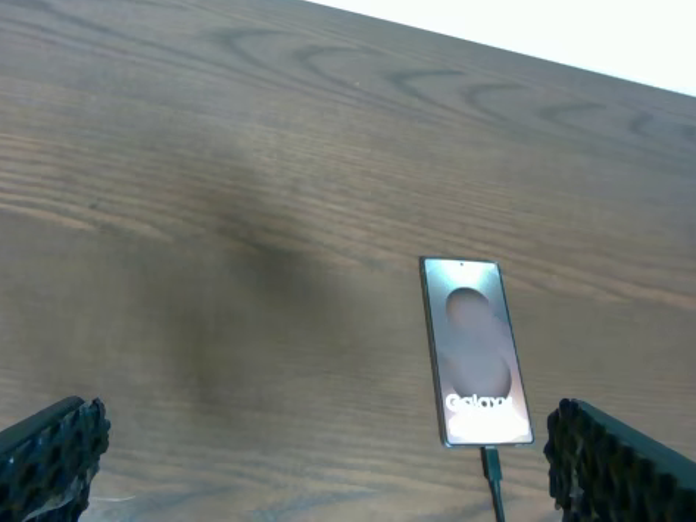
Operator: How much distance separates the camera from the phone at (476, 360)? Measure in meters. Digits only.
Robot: 0.401
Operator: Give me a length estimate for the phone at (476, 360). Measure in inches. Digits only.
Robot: 6.2
